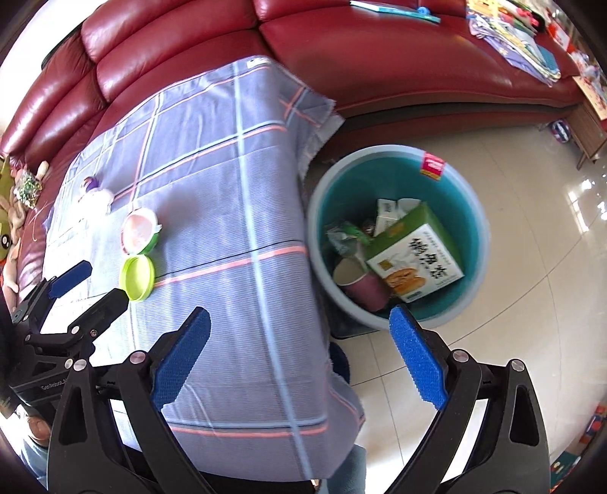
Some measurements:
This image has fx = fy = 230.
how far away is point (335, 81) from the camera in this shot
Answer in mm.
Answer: Around 387 mm.
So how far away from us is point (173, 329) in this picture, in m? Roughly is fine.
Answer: Around 0.20 m.
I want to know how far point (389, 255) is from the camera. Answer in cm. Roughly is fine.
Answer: Around 27 cm.
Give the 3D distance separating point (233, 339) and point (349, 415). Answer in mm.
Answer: Around 206 mm.
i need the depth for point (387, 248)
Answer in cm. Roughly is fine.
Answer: Around 27 cm.
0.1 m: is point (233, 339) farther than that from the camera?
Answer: Yes.
